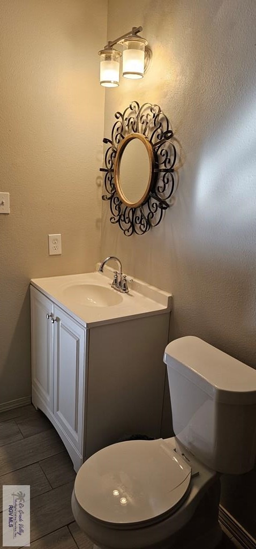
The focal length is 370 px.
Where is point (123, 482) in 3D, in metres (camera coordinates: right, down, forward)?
(-0.01, 0.67, 1.18)

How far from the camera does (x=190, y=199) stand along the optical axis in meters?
1.57

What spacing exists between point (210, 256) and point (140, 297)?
0.51 meters

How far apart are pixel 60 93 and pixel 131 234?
85 cm

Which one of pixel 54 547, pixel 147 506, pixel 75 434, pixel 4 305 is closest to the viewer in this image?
pixel 147 506

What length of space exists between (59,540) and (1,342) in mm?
1031

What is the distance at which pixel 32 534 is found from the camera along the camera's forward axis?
1.44 metres

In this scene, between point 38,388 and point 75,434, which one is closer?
point 75,434

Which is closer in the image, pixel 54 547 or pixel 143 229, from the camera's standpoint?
pixel 54 547

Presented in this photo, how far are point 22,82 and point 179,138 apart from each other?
0.88m

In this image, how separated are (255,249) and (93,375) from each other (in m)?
0.85

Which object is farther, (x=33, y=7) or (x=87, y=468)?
(x=33, y=7)

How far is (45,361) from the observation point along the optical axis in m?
1.99

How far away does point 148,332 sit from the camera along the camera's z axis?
1717mm

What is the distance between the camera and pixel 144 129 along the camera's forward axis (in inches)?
71.2

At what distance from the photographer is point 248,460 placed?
124cm

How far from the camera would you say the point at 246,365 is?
1272 mm

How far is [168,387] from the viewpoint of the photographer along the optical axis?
1.86 metres

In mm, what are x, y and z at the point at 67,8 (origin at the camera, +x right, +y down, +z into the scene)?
(-317, -1382, 1901)

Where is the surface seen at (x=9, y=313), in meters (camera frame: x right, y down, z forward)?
(-0.68, 0.22, 2.08)

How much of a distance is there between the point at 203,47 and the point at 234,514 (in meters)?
1.87

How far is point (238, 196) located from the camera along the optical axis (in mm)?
1340

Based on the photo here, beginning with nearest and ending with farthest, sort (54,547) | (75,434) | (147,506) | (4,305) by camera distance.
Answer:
(147,506) < (54,547) < (75,434) < (4,305)
